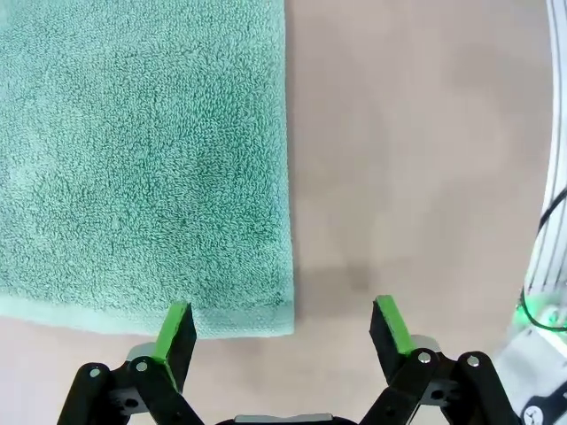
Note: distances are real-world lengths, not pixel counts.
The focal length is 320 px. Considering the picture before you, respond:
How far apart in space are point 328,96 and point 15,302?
0.230m

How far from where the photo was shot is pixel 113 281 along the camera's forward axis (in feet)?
0.499

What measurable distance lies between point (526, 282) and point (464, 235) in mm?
289

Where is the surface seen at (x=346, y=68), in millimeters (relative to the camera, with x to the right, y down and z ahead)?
(27, -62, 121)

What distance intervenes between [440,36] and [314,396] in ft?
0.688

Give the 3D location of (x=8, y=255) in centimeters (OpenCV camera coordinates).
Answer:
(-17.1, 2.3, 14.7)

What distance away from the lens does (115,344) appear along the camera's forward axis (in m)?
0.167

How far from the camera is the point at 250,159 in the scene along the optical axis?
5.24 inches

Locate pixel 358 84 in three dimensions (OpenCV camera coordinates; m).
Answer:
(0.031, -0.055, 0.123)

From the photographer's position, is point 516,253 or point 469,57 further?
point 516,253

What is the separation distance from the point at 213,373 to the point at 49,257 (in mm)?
118

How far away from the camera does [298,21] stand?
0.375ft

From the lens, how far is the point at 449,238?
146 mm

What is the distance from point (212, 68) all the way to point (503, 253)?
6.91 inches

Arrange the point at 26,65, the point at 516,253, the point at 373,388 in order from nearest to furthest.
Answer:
1. the point at 26,65
2. the point at 516,253
3. the point at 373,388

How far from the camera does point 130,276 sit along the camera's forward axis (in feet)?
0.496

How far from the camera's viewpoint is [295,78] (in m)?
0.122

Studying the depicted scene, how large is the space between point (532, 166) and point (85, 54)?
23.0cm

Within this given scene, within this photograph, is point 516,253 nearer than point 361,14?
No

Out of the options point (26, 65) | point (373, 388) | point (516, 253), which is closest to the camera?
point (26, 65)

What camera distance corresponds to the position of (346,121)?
0.128 metres

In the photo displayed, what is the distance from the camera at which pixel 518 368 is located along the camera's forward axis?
1.001 feet
